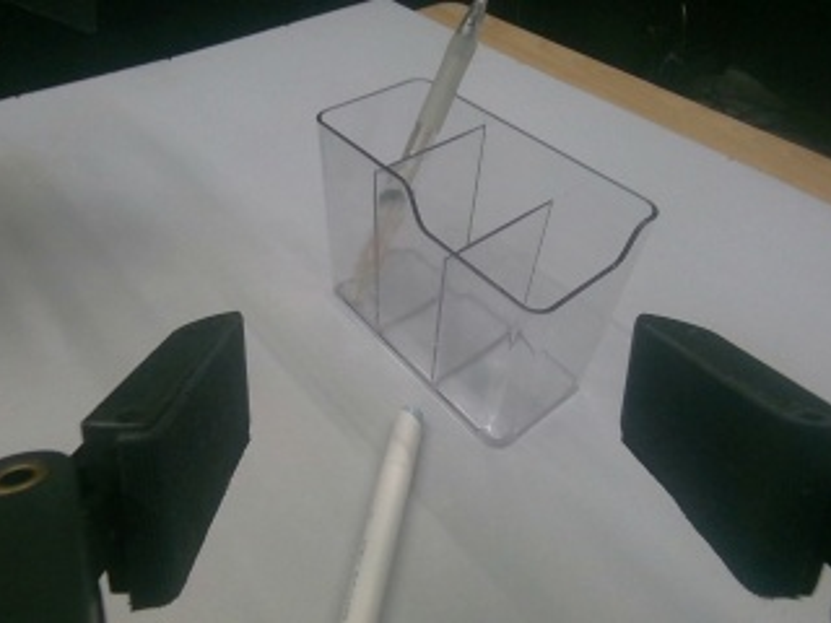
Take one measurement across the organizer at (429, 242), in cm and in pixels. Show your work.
Real size ~ 11.1 cm
Edge pixels: (394, 348), (516, 128)
Apparent size = sqrt((516 - 394)**2 + (348 - 128)**2) = 252 px
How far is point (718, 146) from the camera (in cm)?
44.4
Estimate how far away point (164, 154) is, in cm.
39.9
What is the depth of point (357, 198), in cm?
23.5
